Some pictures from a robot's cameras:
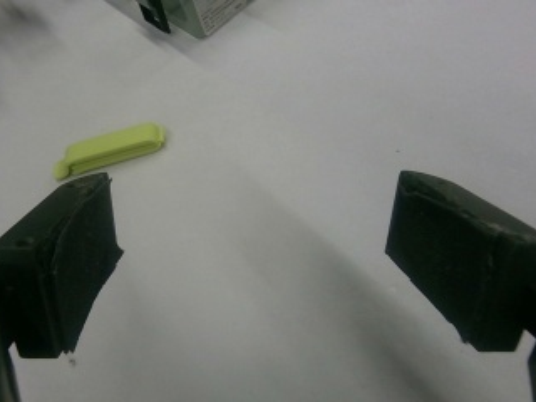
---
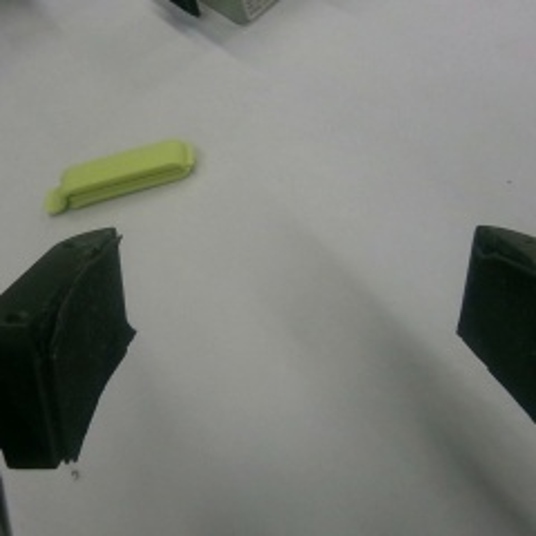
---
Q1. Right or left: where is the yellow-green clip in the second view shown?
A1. left

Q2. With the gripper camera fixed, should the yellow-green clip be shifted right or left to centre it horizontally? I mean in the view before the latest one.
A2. right

